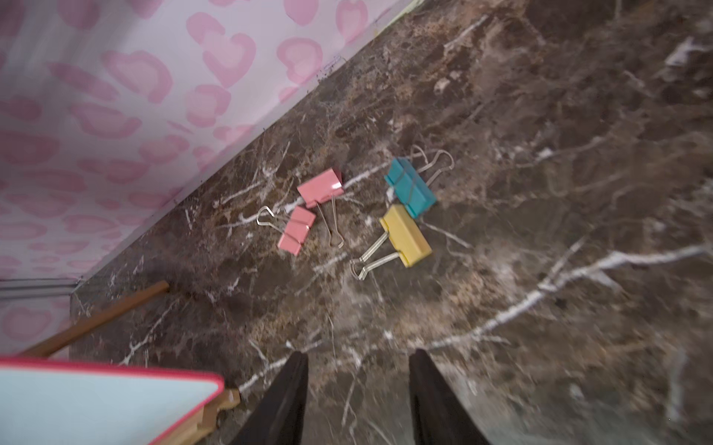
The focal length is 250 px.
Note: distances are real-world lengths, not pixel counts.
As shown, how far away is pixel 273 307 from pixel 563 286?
0.289 metres

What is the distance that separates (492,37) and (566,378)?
0.889 ft

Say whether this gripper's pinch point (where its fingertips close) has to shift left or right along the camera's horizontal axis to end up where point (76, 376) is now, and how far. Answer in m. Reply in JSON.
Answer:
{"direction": "left", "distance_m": 0.208}

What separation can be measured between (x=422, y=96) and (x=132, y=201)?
1.721 feet

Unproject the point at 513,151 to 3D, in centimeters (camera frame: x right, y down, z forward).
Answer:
(13.6, -5.7, 21.2)

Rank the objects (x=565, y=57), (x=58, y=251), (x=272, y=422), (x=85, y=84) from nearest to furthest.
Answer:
1. (x=272, y=422)
2. (x=565, y=57)
3. (x=85, y=84)
4. (x=58, y=251)

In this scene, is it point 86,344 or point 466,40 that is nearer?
point 466,40

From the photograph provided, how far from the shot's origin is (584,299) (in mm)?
180

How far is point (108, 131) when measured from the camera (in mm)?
331

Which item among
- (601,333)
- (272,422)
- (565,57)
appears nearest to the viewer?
(272,422)

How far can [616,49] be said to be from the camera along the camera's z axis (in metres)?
0.190

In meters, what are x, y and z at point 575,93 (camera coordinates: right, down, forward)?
(0.176, -0.096, 0.197)

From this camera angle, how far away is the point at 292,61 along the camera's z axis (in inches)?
12.88

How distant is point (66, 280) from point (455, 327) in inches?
35.03

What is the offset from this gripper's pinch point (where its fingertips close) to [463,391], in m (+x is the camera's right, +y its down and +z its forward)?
(0.090, 0.079, 0.111)

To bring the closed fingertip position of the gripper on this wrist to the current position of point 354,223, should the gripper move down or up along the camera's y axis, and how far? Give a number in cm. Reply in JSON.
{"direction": "up", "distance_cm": 5.0}

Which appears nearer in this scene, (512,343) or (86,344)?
(512,343)

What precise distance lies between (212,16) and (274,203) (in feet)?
0.640

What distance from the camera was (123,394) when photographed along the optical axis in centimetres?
22.0

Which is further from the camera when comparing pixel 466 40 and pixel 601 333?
pixel 466 40

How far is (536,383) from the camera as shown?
0.186m

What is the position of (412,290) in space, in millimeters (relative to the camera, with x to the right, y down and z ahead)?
(55, 59, 235)

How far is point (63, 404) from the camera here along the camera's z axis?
0.681ft

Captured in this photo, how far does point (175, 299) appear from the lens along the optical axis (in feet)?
1.328

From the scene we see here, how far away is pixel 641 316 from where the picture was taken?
0.166m

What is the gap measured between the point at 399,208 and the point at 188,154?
36.6 cm

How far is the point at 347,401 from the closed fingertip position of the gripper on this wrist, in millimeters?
195
